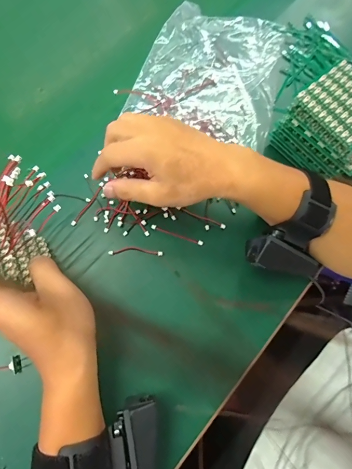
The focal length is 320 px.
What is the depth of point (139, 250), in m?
0.333
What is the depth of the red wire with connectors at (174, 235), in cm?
34.3
